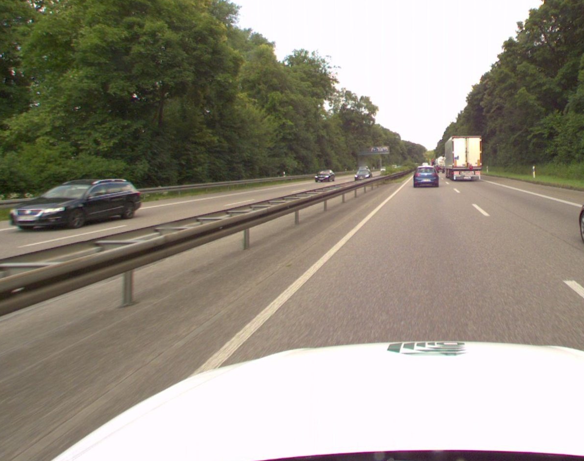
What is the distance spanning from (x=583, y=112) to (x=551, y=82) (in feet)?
29.4

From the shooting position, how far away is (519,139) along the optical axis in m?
50.0

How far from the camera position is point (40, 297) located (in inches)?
199

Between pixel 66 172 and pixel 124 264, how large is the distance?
2345 centimetres

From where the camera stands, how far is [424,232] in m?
10.3

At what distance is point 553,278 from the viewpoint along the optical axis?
18.9ft

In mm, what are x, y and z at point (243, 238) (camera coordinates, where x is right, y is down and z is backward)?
(-1091, 158, -13056)

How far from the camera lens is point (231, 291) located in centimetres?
649

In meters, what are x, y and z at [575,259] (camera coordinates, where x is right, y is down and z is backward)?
(4.33, 0.52, -6.58)

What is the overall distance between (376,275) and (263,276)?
161cm

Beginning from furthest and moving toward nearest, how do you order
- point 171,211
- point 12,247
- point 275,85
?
point 275,85 → point 171,211 → point 12,247

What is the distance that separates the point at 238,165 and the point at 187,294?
39.9m

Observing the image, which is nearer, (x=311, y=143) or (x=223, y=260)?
(x=223, y=260)

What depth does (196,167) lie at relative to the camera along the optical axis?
40.3 meters

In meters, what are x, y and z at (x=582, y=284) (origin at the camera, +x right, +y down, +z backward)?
(3.56, 0.71, -5.30)

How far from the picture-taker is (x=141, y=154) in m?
33.6

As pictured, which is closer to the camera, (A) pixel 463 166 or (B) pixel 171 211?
(B) pixel 171 211

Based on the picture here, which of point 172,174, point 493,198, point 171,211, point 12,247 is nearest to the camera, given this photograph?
point 12,247

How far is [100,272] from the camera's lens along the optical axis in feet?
19.0

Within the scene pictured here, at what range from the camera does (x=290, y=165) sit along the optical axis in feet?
198

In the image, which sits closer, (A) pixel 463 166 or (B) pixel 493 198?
(B) pixel 493 198

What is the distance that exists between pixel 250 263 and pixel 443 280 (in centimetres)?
358

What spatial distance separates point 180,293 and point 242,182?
3884 centimetres
